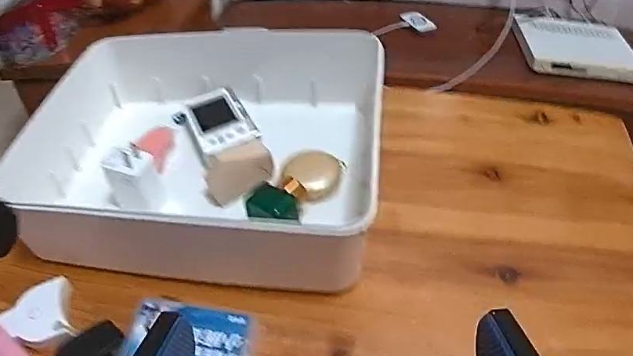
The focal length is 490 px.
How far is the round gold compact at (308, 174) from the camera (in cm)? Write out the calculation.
Real span ≈ 5.0 cm
Opposite edges: (285, 164), (338, 187)
Apparent span = sqrt((338 - 285)^2 + (187 - 164)^2) = 58 px
Depth = focal length * real span / apparent span = 490 * 5.0 / 58 = 42.2 cm
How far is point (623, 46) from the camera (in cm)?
104.1
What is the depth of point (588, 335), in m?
0.307
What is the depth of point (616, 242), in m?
0.363
